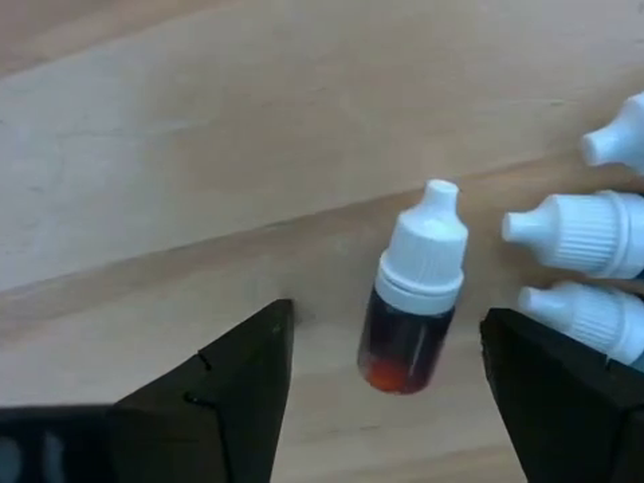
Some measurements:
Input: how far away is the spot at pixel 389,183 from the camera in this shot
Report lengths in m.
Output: 0.091
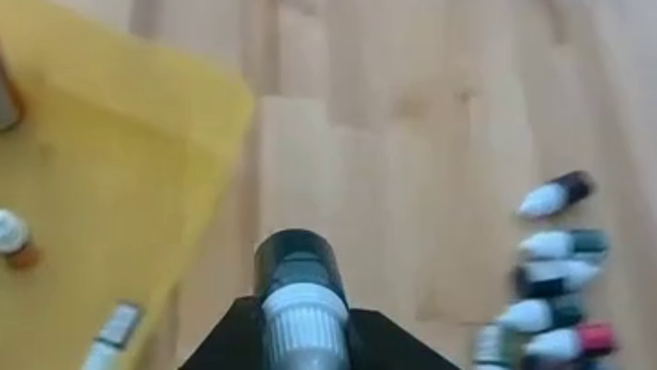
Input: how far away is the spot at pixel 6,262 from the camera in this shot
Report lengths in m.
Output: 0.295
